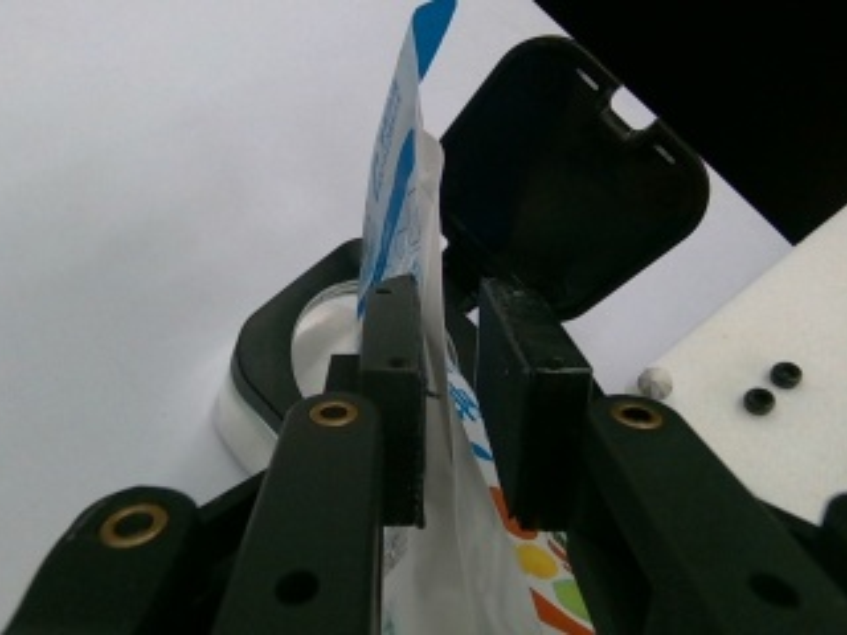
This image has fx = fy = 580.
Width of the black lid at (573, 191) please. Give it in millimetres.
72 millimeters
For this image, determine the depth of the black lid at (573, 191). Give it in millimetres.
171 millimeters
